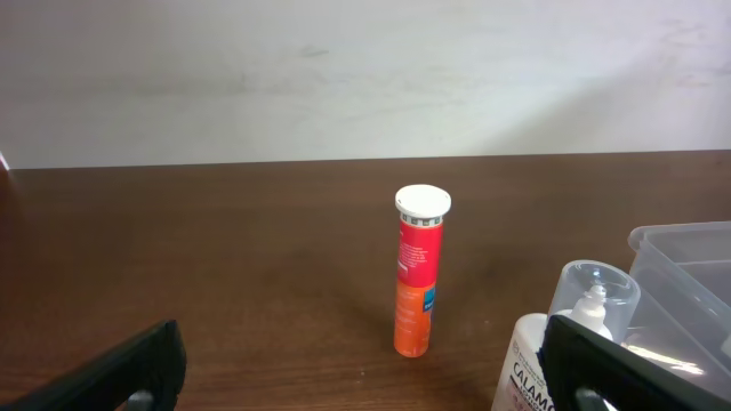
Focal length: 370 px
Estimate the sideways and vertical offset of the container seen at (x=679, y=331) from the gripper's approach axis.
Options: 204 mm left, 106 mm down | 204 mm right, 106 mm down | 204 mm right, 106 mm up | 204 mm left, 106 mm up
204 mm right, 106 mm down
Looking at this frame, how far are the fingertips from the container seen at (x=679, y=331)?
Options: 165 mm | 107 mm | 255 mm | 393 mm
255 mm
